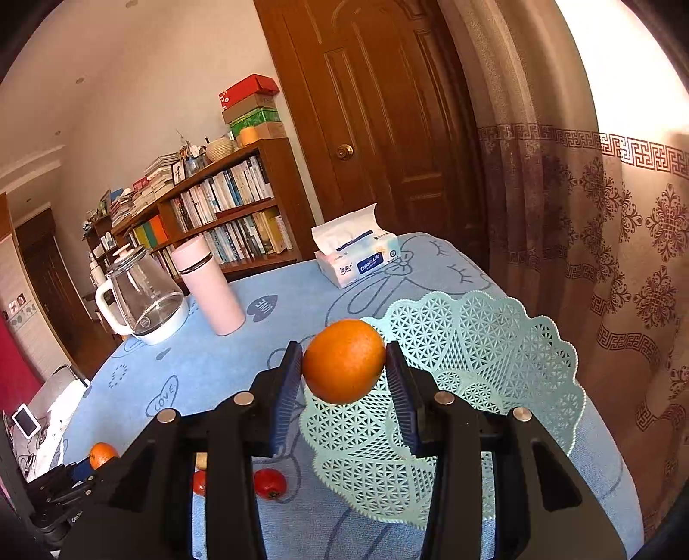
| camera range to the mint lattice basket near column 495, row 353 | 215mm |
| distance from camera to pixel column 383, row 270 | 443mm |
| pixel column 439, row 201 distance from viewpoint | 1103mm |
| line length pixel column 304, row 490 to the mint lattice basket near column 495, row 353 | 212mm |
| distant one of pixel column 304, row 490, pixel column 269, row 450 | pixel column 304, row 490 |
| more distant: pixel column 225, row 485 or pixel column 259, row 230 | pixel column 259, row 230 |
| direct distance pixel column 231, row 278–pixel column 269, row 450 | 1458mm |
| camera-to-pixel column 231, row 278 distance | 1394mm |
